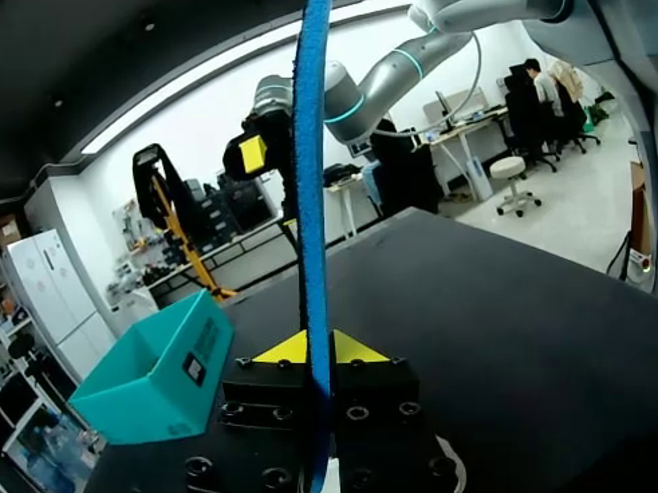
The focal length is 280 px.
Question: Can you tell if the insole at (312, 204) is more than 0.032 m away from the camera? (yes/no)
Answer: yes

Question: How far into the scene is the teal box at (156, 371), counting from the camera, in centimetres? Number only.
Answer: 35.0

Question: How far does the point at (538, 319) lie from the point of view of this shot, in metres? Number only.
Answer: 0.296

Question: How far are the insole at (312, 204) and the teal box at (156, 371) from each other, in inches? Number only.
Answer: 17.1

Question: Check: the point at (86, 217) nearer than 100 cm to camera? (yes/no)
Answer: no

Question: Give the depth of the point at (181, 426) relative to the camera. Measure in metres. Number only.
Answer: 0.357

